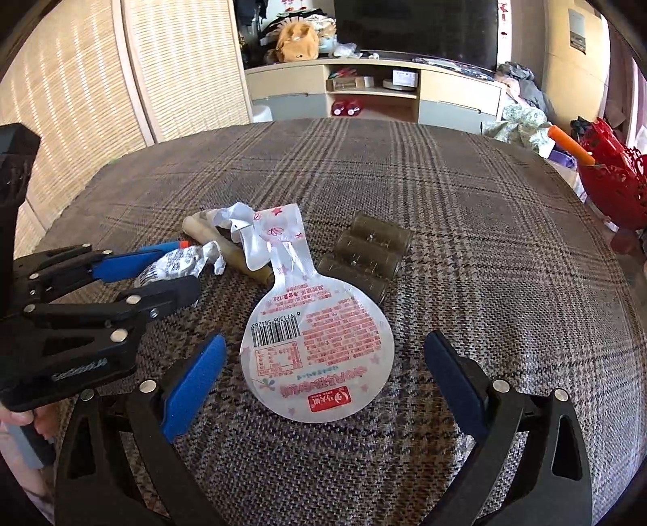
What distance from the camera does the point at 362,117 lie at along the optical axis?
1.274 m

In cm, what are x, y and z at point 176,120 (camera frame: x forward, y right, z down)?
(59.3, -47.1, -46.5)

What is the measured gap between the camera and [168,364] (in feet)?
0.383

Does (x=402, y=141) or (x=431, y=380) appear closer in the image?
(x=431, y=380)

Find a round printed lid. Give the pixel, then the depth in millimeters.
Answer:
(320, 347), 106 millimeters

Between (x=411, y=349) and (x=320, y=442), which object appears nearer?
(x=320, y=442)

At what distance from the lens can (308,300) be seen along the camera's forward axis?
4.68 inches

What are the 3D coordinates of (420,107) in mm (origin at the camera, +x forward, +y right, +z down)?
(1047, 512, -837)

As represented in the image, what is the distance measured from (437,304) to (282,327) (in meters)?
0.087

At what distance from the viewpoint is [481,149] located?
279 millimetres

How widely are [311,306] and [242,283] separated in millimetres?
58

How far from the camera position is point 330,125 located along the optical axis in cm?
33.7

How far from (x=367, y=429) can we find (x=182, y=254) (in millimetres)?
144

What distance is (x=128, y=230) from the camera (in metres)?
0.211

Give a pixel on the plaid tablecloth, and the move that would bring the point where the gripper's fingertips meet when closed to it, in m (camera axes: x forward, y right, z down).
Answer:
[445, 202], offset (0.065, 0.105, -0.093)

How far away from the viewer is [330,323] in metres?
0.112

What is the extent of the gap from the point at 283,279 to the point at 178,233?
136mm

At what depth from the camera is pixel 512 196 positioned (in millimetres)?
200
